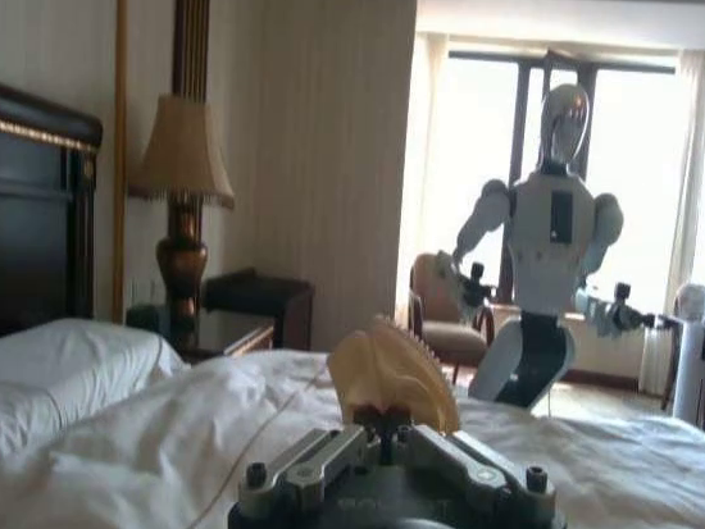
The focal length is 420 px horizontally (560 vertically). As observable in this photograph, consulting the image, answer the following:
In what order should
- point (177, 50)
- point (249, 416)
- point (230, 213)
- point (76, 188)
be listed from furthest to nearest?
point (230, 213), point (177, 50), point (76, 188), point (249, 416)

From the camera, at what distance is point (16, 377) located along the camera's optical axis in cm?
90.8

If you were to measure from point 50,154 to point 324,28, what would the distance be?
225.3 centimetres

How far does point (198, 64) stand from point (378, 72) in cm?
142.6

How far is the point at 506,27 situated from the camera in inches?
135.70

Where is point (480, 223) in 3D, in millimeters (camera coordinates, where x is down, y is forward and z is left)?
(-116, 1576, -486)

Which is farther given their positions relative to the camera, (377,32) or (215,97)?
(377,32)

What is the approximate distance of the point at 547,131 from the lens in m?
1.491

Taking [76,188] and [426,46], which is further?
[426,46]

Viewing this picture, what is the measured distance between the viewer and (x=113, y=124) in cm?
169.3

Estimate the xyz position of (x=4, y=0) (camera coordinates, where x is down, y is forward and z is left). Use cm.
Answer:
(-56.7, 123.3, 99.8)

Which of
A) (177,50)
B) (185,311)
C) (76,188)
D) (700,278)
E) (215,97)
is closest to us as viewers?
(76,188)

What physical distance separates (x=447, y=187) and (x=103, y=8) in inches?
126.67

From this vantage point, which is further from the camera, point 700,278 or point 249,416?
point 700,278

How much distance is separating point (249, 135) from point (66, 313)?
1.825m

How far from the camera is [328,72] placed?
3.215 m

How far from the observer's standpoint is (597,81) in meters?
4.094

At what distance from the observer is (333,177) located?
3.237 meters

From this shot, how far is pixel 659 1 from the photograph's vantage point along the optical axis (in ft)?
9.148

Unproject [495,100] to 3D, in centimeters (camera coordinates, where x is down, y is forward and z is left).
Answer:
(-123.3, 418.6, -144.0)

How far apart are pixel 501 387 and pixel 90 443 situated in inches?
53.68

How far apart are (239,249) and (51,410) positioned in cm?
216.9

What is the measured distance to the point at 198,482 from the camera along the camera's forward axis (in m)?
0.649
